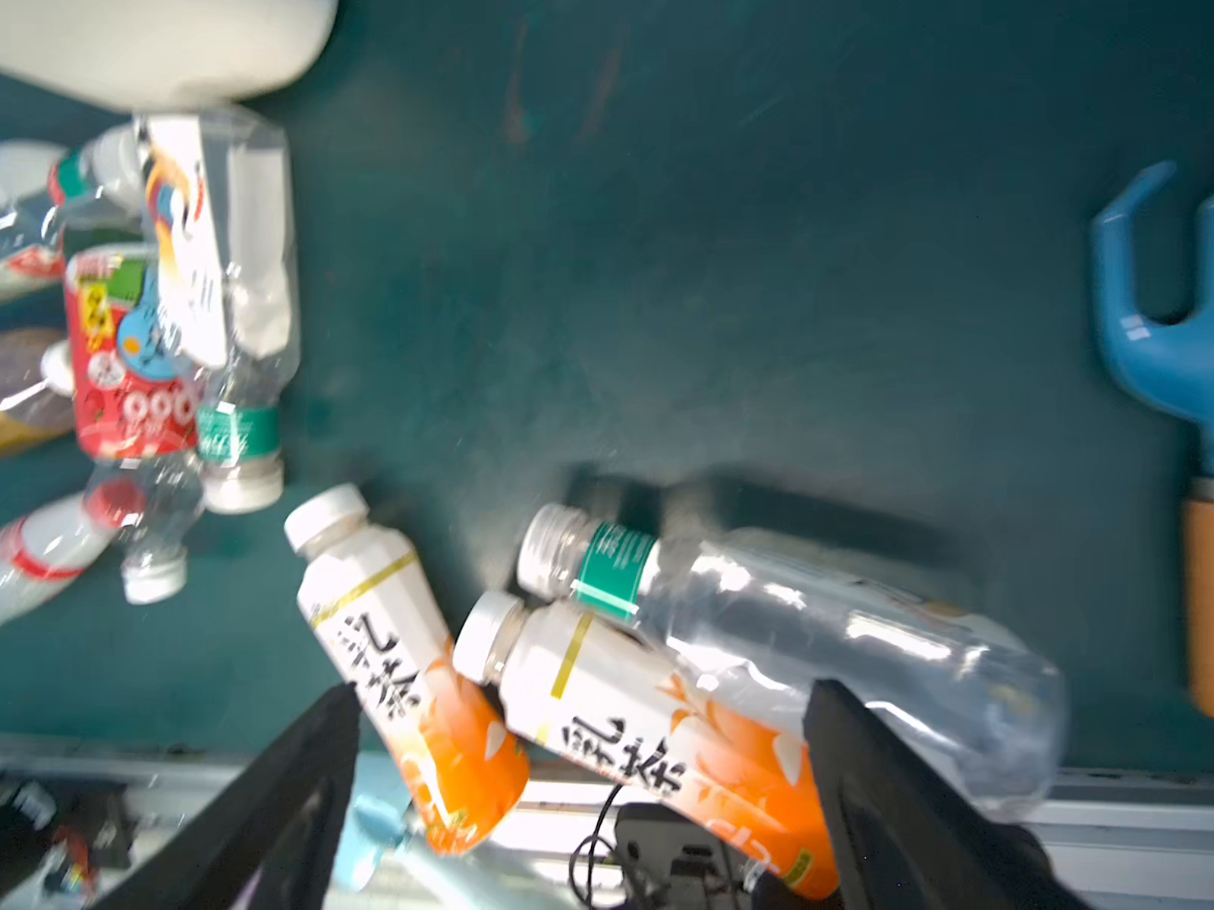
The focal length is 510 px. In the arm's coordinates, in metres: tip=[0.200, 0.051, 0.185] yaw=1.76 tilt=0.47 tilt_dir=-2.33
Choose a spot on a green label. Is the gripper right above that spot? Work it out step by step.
Green label: pixel (612, 566)
Where the gripper would land: (664, 495)
Offset right in the picture ≈ -0.017 m
Offset up in the picture ≈ -0.022 m
Picture right, in the arm's axes = (cos(yaw), sin(yaw)) = (cos(1.76), sin(1.76)) = (-0.188, 0.982)
Picture up, in the arm's axes = (-sin(yaw), cos(yaw)) = (-0.982, -0.188)
Move = offset right × picture right + offset up × picture up = -0.017 × (-0.188, 0.982) + (-0.022) × (-0.982, -0.188) = (0.025, -0.013) m
Target = tip + move = (0.200, 0.051) + (0.025, -0.013) = (0.225, 0.038) m
Length of the move = √(0.025² + (-0.013)²) = 0.028 m
Lined up (within 0.02 m)? 0.028 ≥ 0.02, so no
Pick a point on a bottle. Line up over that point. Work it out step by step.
Bottle: pixel (365, 598)
Where the gripper would land: (664, 495)
Offset right in the picture ≈ -0.147 m
Offset up in the picture ≈ -0.050 m
Picture right, in the arm's axes = (cos(yaw), sin(yaw)) = (cos(1.76), sin(1.76)) = (-0.188, 0.982)
Picture up, in the arm's axes = (-sin(yaw), cos(yaw)) = (-0.982, -0.188)
Move = offset right × picture right + offset up × picture up = -0.147 × (-0.188, 0.982) + (-0.050) × (-0.982, -0.188) = (0.077, -0.135) m
Target = tip + move = (0.200, 0.051) + (0.077, -0.135) = (0.277, -0.084) m
Length of the move = √(0.077² + (-0.135)²) = 0.155 m
Lined up before moving (within 0.02 m)? 0.155 ≥ 0.02, so no
